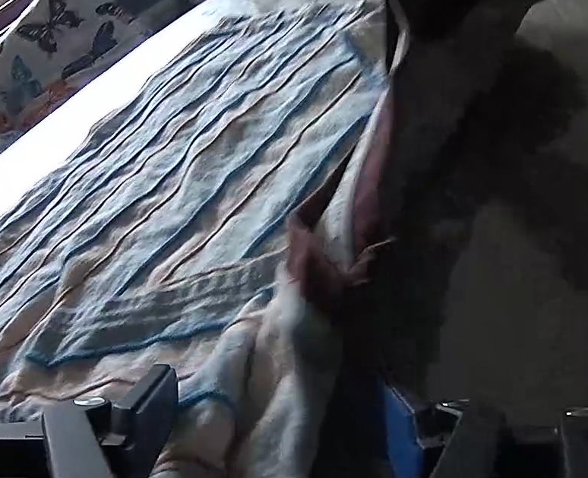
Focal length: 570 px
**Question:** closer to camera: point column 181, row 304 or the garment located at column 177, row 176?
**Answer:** point column 181, row 304

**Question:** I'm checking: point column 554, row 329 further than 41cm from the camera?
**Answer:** no

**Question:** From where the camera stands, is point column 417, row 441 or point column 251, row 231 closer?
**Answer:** point column 417, row 441

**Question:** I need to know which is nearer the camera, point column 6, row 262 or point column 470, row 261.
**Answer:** point column 470, row 261

